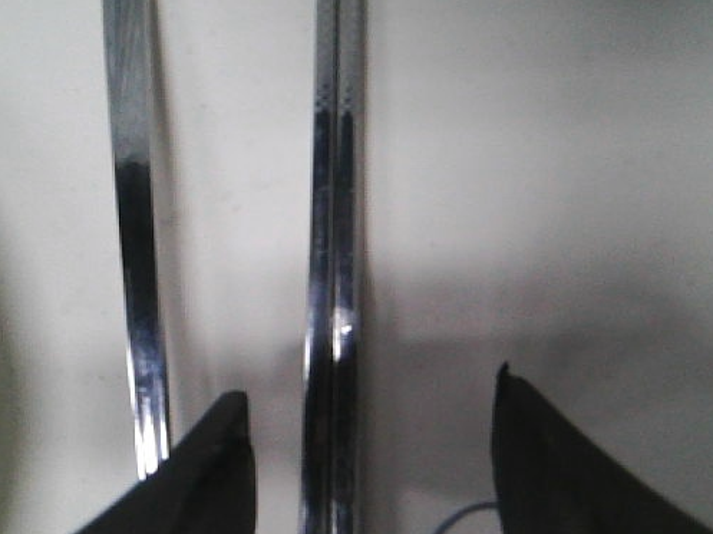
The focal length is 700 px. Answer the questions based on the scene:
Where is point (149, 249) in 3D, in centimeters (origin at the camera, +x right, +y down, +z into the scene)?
(-4.0, -0.3, 13.6)

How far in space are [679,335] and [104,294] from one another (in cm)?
10.8

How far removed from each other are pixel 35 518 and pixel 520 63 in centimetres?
13.1

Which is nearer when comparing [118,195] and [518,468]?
[518,468]

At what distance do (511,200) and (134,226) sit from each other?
0.234 ft

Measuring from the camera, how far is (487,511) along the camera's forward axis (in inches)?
5.24

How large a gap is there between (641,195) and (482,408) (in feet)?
0.16

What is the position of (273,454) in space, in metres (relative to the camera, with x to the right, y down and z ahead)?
(-0.016, 0.036, 0.138)

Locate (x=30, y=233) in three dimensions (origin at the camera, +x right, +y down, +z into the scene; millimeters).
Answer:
(-65, -7, 143)

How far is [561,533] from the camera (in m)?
0.08

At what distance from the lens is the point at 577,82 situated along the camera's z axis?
124mm

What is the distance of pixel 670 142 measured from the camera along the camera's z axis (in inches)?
4.82

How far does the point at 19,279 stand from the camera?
0.473 feet

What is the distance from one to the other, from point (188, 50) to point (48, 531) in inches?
3.97

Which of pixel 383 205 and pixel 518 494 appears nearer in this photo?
pixel 518 494

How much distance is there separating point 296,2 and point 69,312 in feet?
0.25

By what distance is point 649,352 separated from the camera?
0.13 m

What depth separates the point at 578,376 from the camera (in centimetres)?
12.8

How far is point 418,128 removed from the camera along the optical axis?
0.13m

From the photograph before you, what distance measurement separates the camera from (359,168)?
0.13m

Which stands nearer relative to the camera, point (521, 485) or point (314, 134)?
point (521, 485)
